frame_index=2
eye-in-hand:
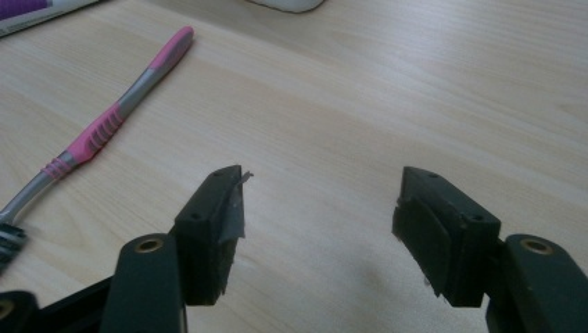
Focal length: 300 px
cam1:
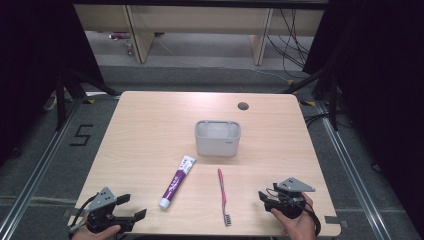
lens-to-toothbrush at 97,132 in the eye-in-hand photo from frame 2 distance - 16.5 cm
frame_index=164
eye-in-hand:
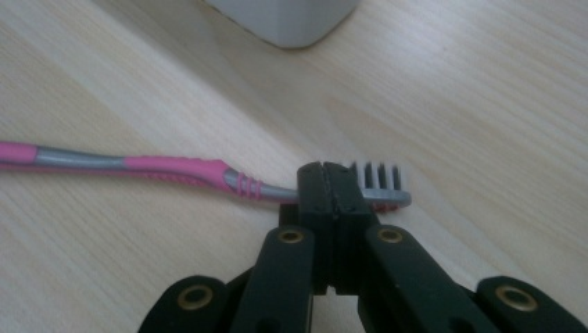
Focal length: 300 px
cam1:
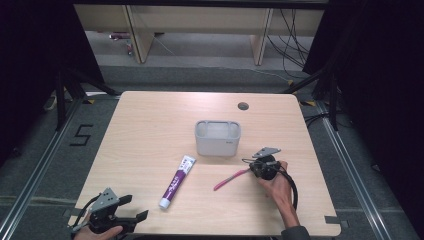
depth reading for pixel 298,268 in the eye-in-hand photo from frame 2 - 13.2 cm
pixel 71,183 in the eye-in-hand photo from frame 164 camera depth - 11.8 cm
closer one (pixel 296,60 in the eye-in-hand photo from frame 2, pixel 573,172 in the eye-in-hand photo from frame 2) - Pixel 573,172 in the eye-in-hand photo from frame 2
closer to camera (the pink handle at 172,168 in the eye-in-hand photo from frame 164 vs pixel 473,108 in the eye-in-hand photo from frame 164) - The pink handle at 172,168 in the eye-in-hand photo from frame 164
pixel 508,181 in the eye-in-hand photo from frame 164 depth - 13.2 cm
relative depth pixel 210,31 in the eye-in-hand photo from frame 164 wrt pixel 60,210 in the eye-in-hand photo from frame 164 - 3.6 cm
